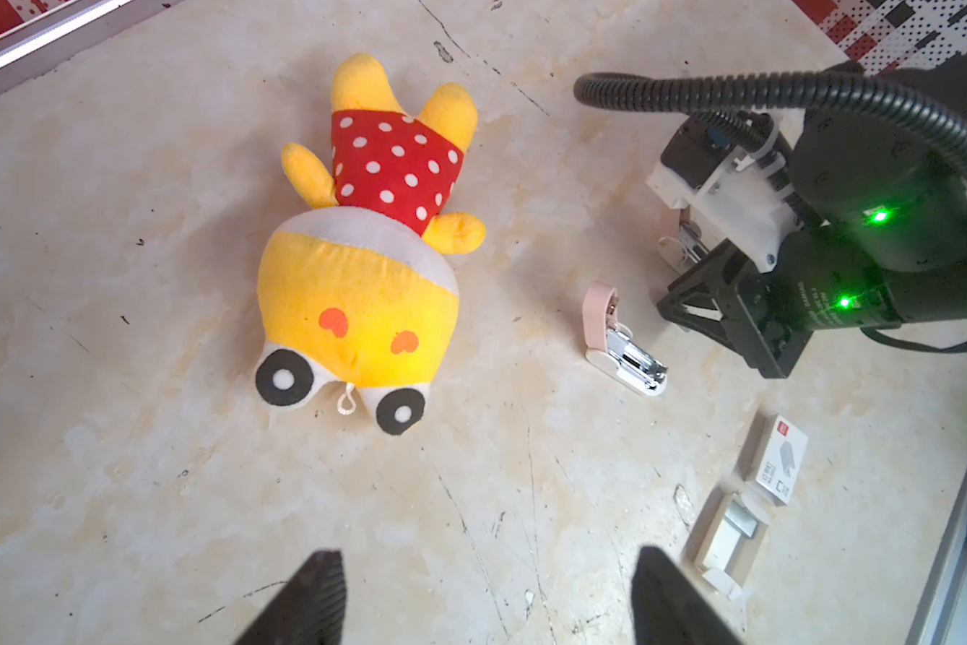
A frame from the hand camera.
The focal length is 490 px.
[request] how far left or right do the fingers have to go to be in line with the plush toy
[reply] Left 6.4cm.
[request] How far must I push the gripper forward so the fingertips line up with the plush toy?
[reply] Around 17.3cm.
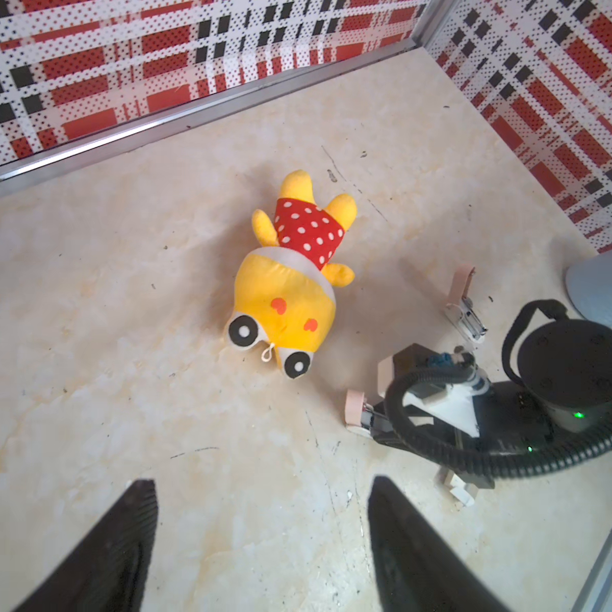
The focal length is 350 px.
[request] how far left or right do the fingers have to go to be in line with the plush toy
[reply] Right 2.9cm.
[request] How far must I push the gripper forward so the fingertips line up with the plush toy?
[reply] Around 25.6cm.
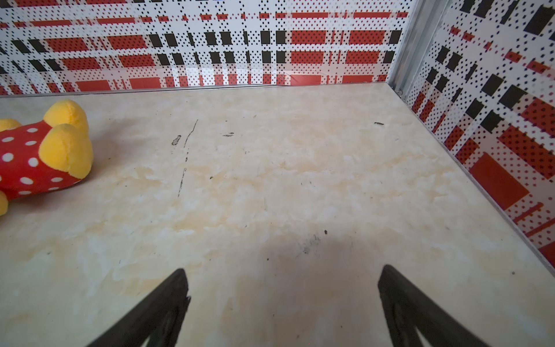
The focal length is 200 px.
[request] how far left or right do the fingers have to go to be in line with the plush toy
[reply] Left 21.3cm.
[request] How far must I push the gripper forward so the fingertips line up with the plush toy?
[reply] Around 11.8cm.
